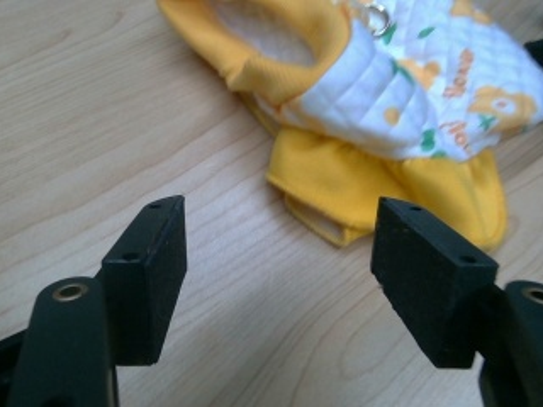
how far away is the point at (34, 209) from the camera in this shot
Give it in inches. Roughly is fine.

6 in.

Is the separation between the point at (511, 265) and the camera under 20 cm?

Yes.

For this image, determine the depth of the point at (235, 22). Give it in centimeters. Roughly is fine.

19 cm.

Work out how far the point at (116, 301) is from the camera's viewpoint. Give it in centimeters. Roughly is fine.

7 cm.

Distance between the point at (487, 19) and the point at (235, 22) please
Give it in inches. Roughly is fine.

5 in.

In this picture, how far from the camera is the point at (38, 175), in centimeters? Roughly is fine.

15 cm.

